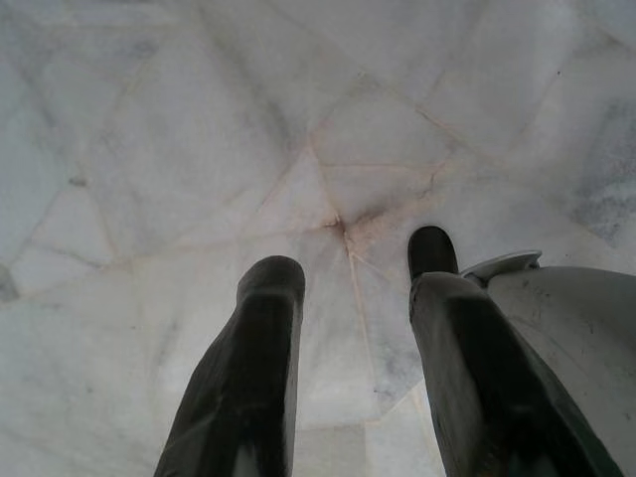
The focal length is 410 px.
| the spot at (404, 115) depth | 640 mm |
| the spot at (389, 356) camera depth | 645 mm |
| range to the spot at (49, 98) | 719 mm |
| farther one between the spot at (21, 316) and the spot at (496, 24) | The spot at (21, 316) |
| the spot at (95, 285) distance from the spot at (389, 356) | 521 mm |
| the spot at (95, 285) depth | 710 mm |
